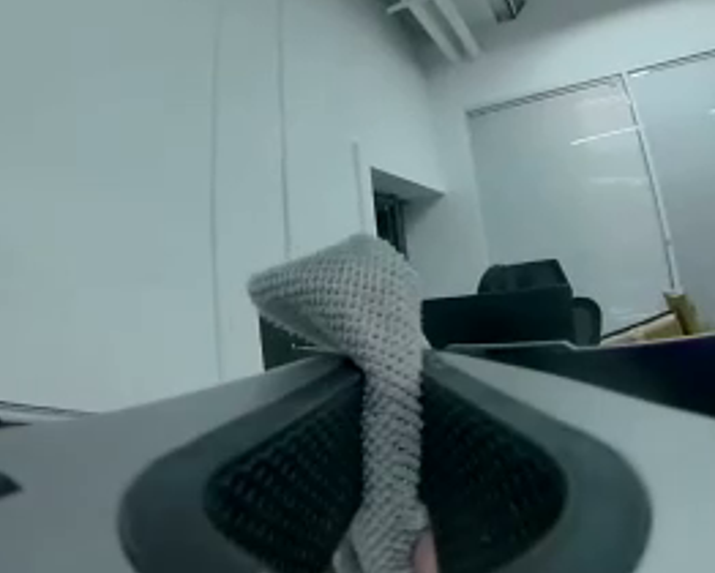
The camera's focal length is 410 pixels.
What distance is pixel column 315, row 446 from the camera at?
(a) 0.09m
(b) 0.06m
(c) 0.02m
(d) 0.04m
(a) 0.09m

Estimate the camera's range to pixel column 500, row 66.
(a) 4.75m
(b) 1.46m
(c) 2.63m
(c) 2.63m

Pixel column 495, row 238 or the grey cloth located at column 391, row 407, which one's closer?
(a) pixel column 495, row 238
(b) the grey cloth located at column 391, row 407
(b) the grey cloth located at column 391, row 407

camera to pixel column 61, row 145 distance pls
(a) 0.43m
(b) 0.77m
(b) 0.77m

